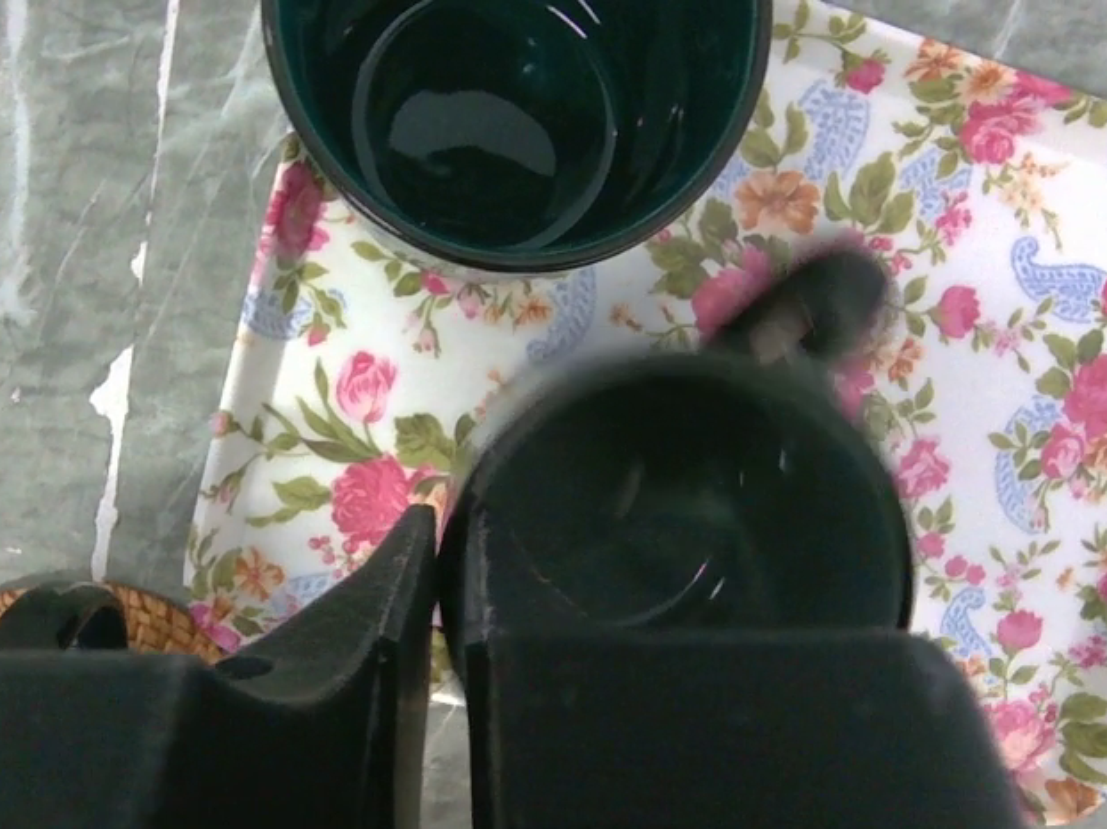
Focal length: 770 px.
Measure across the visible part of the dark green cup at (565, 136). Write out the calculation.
Physical size ≈ 7.7 cm
Edge pixels: (301, 136), (741, 136)
Size in pixels = 741 − 301 = 440 px
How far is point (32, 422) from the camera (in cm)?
21.6
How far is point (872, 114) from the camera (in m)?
0.224
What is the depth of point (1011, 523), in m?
0.244
